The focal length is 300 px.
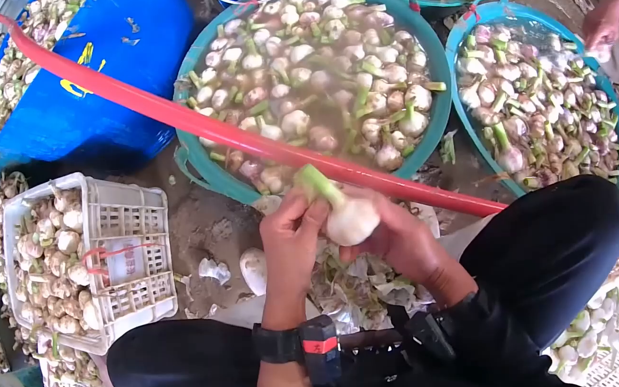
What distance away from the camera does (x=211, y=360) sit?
0.319 metres

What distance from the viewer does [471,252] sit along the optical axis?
327 millimetres

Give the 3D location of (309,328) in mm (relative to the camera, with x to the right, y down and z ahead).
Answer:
(-1, 124, 250)

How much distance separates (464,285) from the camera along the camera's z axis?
0.265 meters

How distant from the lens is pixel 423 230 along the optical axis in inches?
10.67

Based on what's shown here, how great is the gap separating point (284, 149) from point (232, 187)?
17.8cm

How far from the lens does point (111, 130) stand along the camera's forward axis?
0.533 m

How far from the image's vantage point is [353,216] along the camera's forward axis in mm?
275

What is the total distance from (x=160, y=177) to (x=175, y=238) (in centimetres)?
17.2

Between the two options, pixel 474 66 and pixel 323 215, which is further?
pixel 474 66

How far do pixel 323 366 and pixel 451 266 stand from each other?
16.6 cm

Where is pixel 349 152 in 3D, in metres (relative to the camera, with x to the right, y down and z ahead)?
(0.069, -0.073, 0.512)

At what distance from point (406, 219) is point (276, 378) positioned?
21.1cm

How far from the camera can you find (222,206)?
68.6 cm

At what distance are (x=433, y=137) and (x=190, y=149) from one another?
451 mm

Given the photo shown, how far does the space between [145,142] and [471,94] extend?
0.754 m

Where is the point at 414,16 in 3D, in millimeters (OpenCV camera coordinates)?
(212, -378, 508)

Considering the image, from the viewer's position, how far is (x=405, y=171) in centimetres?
47.9

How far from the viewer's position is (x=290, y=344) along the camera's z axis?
10.51 inches
